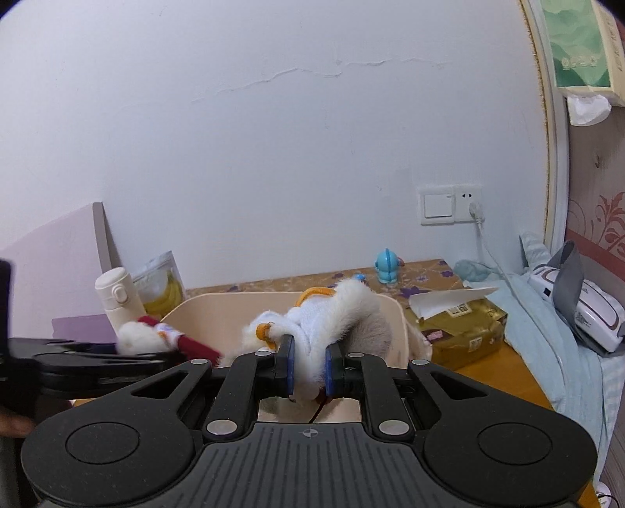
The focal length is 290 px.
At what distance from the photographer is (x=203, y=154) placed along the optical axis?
56.7 cm

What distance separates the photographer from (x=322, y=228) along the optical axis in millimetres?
633

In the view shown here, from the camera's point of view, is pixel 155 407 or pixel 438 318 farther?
pixel 438 318

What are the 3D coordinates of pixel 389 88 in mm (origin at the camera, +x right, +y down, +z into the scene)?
(164, -384, 494)

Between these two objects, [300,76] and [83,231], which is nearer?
[300,76]

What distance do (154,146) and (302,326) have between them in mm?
635

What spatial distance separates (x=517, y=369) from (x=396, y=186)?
0.43m

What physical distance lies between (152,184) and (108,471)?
697 mm

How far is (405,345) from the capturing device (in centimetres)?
24.1

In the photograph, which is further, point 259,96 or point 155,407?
point 259,96

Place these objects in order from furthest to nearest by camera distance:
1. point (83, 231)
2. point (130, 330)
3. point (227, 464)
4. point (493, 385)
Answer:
point (83, 231) > point (493, 385) > point (130, 330) > point (227, 464)

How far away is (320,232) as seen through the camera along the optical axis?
0.64 metres

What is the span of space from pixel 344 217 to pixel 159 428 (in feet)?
1.97

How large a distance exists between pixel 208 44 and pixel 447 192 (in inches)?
24.63

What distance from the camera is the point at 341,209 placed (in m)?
0.61

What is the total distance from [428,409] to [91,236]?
795 millimetres

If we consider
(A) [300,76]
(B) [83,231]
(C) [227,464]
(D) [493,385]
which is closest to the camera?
(C) [227,464]

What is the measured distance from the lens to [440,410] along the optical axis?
6.1cm

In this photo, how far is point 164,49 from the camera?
1.483 ft

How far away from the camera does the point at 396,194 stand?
593mm

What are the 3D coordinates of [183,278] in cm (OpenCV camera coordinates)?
(-32.1, 0.8, 69.6)

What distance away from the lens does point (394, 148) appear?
551 millimetres

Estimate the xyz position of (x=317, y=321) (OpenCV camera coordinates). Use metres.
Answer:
(0.004, 0.021, 0.131)
